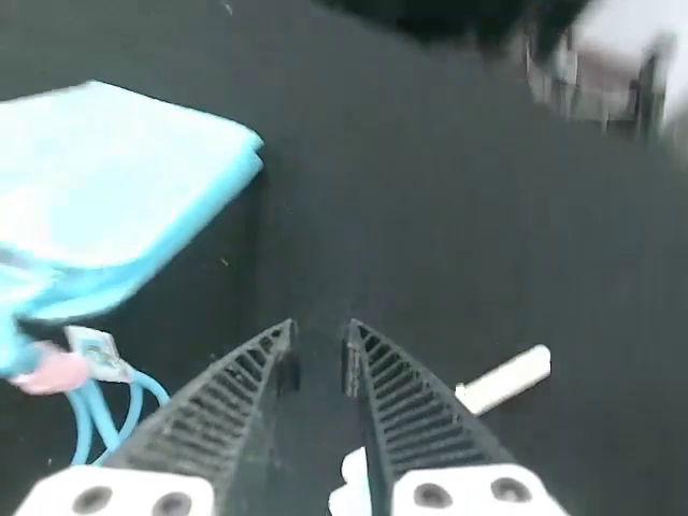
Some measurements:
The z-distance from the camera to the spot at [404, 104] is 36.2 cm.
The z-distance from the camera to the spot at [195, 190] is 24.6 cm.
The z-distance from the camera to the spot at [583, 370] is 29.3 cm.
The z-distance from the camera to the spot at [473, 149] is 35.2 cm.
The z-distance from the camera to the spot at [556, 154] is 35.8 cm.
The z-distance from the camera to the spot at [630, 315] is 31.1 cm.
